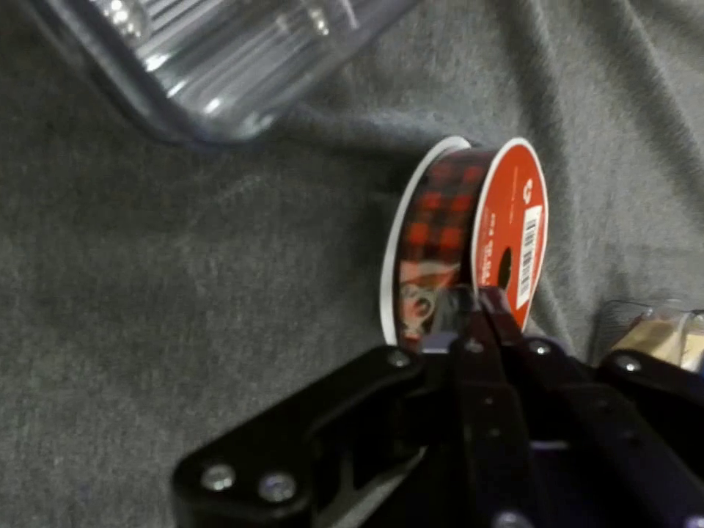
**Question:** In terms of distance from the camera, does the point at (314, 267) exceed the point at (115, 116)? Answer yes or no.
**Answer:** yes

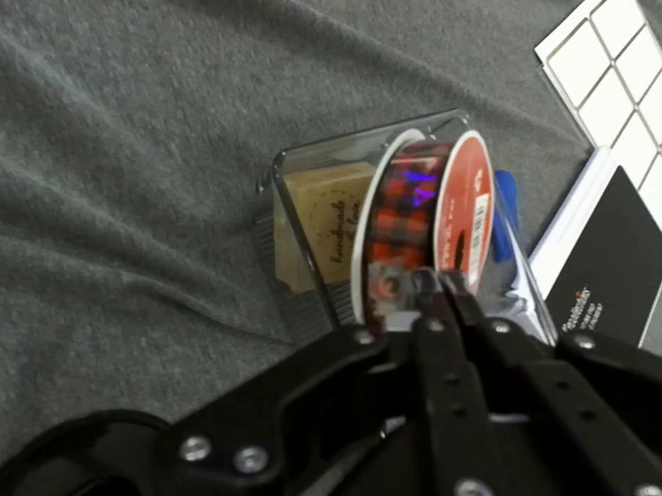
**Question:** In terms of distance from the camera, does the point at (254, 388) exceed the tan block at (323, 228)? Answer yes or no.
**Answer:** no

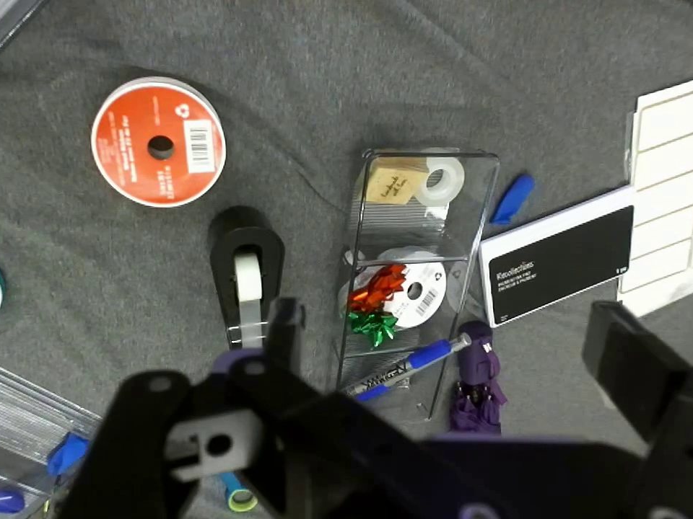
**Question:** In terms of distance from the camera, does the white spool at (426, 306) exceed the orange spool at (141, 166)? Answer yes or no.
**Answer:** yes

